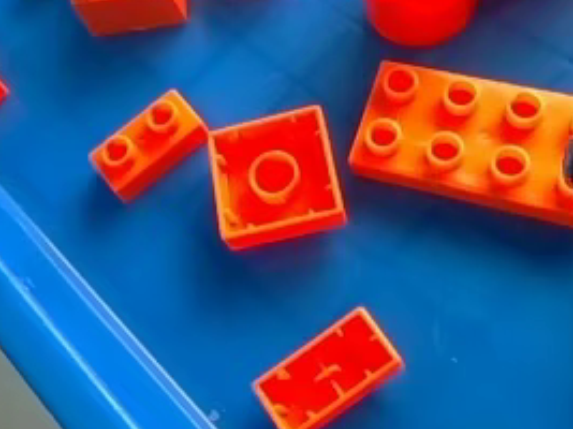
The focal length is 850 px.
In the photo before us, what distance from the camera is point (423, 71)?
0.20m

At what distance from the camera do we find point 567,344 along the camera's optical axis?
189 millimetres

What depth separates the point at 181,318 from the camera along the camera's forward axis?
0.688 feet

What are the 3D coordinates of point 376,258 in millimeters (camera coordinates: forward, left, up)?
(204, -21, -10)

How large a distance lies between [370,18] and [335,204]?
0.06 metres

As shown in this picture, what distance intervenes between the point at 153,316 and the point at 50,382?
0.06 metres

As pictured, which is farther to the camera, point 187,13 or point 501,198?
point 187,13

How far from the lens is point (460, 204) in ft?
0.67

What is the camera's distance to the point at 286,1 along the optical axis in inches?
9.35

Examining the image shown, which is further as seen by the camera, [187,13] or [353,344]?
[187,13]

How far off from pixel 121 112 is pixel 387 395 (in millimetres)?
105

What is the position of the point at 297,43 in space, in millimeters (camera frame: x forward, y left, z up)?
(232, -3, 47)

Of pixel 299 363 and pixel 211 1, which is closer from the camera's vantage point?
pixel 299 363

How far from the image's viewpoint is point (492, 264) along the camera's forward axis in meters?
0.20

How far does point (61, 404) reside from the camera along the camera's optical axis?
147mm

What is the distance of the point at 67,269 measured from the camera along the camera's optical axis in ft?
0.72

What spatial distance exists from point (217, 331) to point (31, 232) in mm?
60

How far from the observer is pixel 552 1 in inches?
8.57

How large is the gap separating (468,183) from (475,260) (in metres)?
0.02

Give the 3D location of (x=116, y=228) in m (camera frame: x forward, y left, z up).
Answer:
(0.222, 0.045, -0.004)

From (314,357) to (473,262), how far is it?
42 mm
